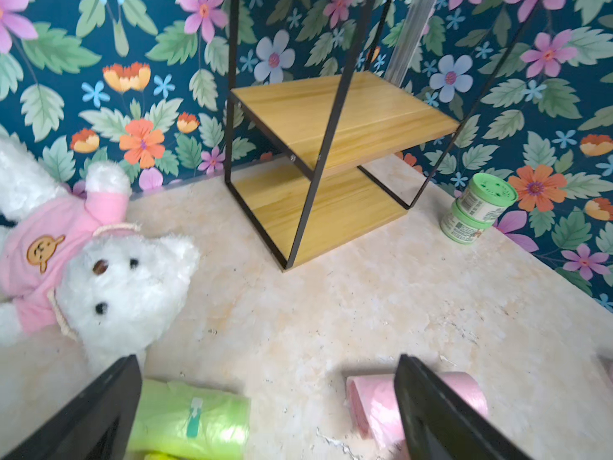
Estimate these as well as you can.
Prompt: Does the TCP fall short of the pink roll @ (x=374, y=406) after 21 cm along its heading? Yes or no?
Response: No.

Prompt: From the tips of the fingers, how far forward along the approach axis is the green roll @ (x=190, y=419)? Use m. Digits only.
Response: 0.079

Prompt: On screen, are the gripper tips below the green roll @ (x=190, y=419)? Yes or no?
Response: No.

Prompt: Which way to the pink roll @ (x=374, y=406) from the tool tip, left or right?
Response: right

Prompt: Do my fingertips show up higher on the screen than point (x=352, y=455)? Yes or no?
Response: Yes.

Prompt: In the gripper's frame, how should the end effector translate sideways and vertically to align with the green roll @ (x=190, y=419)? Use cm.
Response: left: 7.2, then down: 17.2

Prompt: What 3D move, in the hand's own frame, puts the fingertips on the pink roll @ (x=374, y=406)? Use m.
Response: right: 0.100, then down: 0.193, then forward: 0.100

